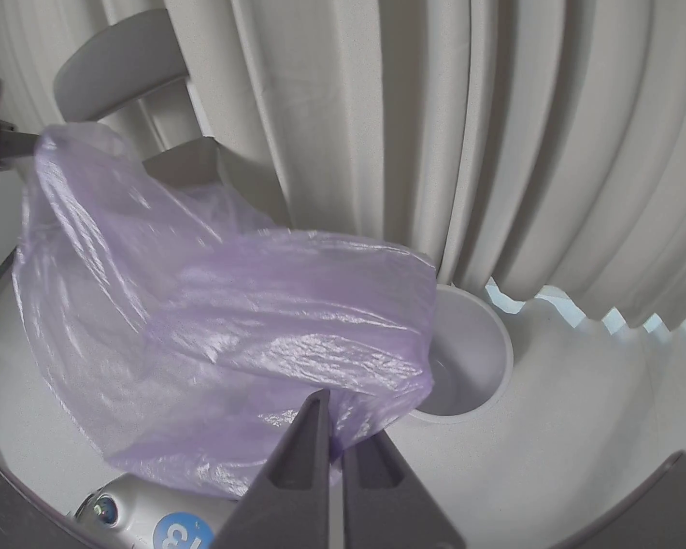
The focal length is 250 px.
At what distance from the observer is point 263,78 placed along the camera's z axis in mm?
348

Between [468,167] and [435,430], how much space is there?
0.53 metres

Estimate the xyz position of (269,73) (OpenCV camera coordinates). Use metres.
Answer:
(-0.126, -0.347, 0.344)

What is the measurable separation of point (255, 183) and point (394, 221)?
38.5 centimetres

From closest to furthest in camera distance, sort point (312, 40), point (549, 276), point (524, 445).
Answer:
1. point (312, 40)
2. point (524, 445)
3. point (549, 276)

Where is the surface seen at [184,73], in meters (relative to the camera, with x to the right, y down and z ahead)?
(-0.383, -0.487, 0.425)

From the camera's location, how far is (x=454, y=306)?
44.5cm

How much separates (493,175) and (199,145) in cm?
67.1

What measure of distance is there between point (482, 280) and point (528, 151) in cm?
31.1

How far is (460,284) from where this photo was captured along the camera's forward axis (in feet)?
2.14

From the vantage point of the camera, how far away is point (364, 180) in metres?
0.49

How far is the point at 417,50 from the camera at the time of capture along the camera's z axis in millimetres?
295

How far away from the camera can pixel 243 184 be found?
623 millimetres

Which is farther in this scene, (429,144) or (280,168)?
(280,168)

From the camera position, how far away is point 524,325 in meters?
0.62

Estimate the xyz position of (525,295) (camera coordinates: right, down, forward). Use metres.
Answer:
(0.513, 0.062, 0.608)

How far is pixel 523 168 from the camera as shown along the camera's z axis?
0.34 metres

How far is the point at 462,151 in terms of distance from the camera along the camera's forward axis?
358 millimetres

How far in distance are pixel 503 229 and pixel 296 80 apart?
1.572 feet

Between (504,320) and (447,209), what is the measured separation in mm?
418

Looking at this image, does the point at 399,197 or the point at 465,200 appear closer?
the point at 465,200

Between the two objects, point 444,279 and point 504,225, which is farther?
point 444,279

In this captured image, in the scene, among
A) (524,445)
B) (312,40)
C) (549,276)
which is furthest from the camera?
(549,276)
